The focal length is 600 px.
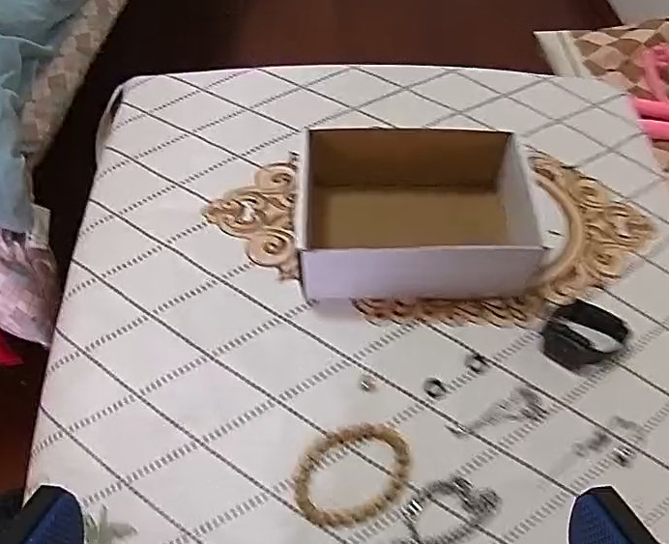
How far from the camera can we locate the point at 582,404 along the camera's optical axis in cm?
41.4

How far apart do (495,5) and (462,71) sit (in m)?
1.04

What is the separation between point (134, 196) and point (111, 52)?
104.1 centimetres

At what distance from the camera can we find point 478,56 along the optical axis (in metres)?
1.34

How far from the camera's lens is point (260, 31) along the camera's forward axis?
1388 millimetres

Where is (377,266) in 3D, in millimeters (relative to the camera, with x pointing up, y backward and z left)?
(4, -421, -31)

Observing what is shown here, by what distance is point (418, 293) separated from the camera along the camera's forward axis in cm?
45.6

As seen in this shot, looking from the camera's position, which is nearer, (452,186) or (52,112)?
(452,186)

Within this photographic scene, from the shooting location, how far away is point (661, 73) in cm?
94.1

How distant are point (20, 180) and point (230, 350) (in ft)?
0.94

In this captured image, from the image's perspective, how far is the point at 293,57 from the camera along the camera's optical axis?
1.33m

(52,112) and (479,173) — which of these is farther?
(52,112)

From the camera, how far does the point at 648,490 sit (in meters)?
0.38

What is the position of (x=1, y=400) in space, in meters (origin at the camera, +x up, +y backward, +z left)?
(-0.208, -0.869, 0.561)

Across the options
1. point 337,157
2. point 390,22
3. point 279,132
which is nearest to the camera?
point 337,157

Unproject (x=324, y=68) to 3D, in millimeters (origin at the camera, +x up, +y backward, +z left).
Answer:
(221, -617, 10)

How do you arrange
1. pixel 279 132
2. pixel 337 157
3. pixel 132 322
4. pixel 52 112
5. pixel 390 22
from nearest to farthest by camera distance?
pixel 132 322
pixel 337 157
pixel 279 132
pixel 52 112
pixel 390 22

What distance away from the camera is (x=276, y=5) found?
1457 mm

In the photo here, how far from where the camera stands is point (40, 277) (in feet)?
1.99

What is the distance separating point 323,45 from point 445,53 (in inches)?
11.44

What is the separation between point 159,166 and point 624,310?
0.44m

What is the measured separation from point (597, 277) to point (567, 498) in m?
0.19

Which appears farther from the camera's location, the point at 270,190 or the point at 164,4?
the point at 164,4
